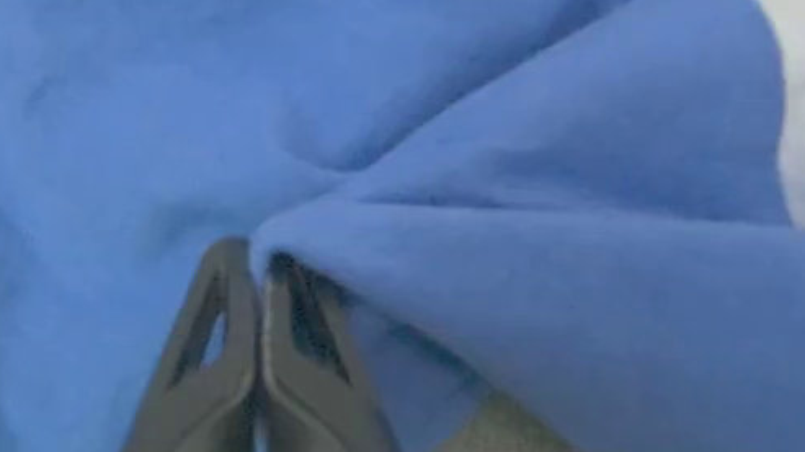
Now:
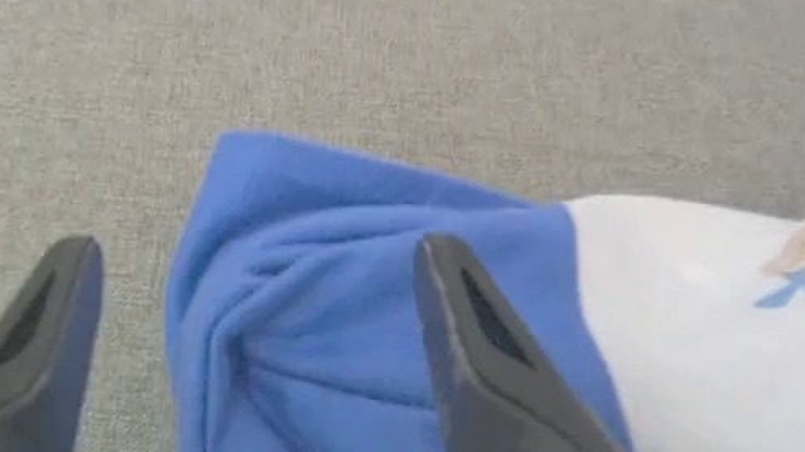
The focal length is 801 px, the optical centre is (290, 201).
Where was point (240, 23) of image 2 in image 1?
out of view
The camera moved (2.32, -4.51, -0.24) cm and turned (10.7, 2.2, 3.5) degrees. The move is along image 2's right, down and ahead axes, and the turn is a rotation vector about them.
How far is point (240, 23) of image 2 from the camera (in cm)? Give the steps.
Match in image 1: out of view, so can't triangulate
Estimated depth: about 25.2 cm
